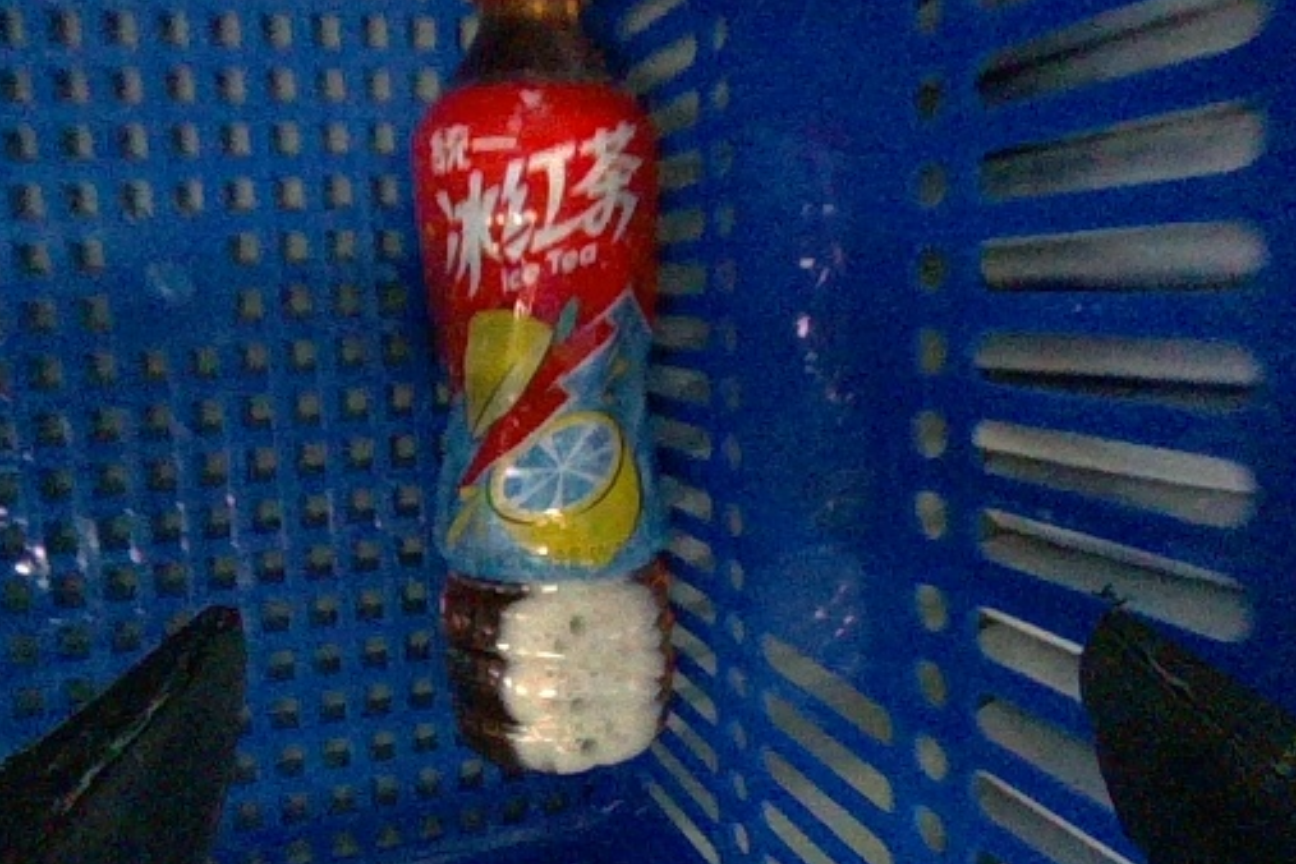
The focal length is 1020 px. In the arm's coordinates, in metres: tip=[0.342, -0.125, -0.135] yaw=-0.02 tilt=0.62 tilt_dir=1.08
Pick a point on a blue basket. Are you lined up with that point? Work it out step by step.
Blue basket: pixel (1010, 75)
Where the gripper would land if lowered vertically: (372, 506)
Offset right in the picture ≈ 0.075 m
Offset up in the picture ≈ 0.080 m
Picture right, in the arm's axes = (cos(yaw), sin(yaw)) = (cos(-0.02), sin(-0.02)) = (1.000, -0.020)
Picture up, in the arm's axes = (-sin(yaw), cos(yaw)) = (0.020, 1.000)
Move = offset right · picture right + offset up · picture up = 0.075 · (1.000, -0.020) + 0.080 · (0.020, 1.000) = (0.077, 0.079) m
Goal = tip + move = (0.342, -0.125) + (0.077, 0.079) = (0.419, -0.046) m
Length of the move = √(0.077² + 0.079²) = 0.110 m
Lined up (within 0.02 m)? 0.110 ≥ 0.02, so no
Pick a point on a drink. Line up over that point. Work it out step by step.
Drink: pixel (532, 149)
Where the gripper would land if lowered vertically: (372, 506)
Offset right in the picture ≈ 0.026 m
Offset up in the picture ≈ 0.090 m
Picture right, in the arm's axes = (cos(yaw), sin(yaw)) = (cos(-0.02), sin(-0.02)) = (1.000, -0.020)
Picture up, in the arm's axes = (-sin(yaw), cos(yaw)) = (0.020, 1.000)
Move = offset right · picture right + offset up · picture up = 0.026 · (1.000, -0.020) + 0.090 · (0.020, 1.000) = (0.028, 0.089) m
Goal = tip + move = (0.342, -0.125) + (0.028, 0.089) = (0.370, -0.036) m
Length of the move = √(0.028² + 0.089²) = 0.093 m
Lined up before the move (within 0.02 m)? 0.093 ≥ 0.02, so no
